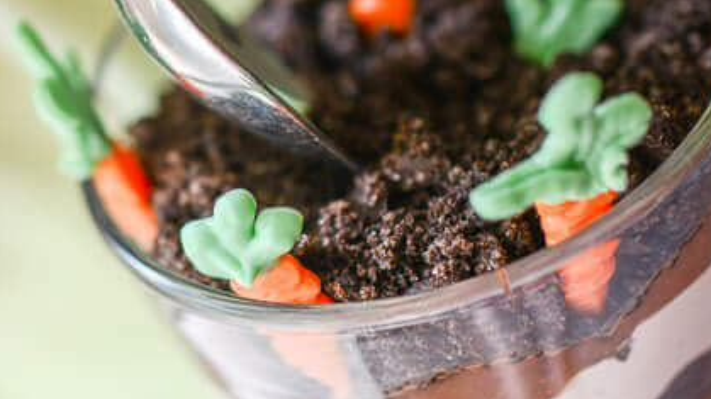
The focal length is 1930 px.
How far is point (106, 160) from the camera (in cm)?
28.0
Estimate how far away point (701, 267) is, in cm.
25.9
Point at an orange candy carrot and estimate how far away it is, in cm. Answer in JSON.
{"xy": [572, 177], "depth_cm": 23.9}
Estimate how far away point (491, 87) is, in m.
0.283
